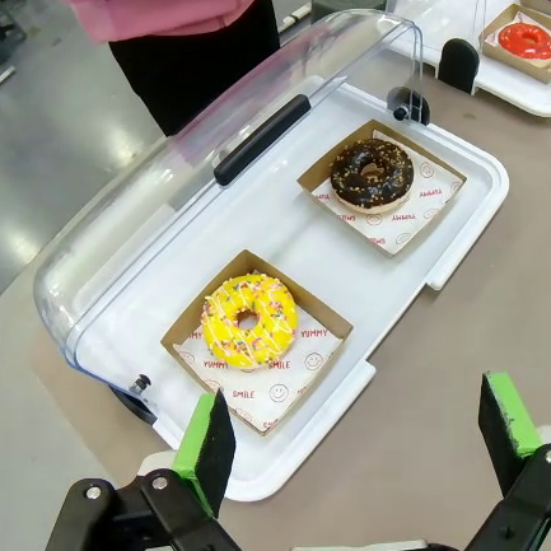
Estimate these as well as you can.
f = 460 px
Q1. which way does the yellow donut @ (261, 295) need to move to get to the dark chocolate donut @ (374, 188)? left or right?
A1. right

Q2. Quick one: the yellow donut @ (261, 295) wider than 6 cm? Reply YES or NO.
A2. YES

Q3. Hey, can you tell me if the dark chocolate donut @ (374, 188) is narrower than 19 cm? Reply YES or NO.
A3. YES

Q4. Horizontal direction for moving the red-glazed donut @ (530, 42) to the dark chocolate donut @ (374, 188)? (left/right)
A4. left

Q5. Tell me whether the yellow donut @ (261, 295) needs to go down or up in the image to reach the red-glazed donut @ (530, 42).
A5. up

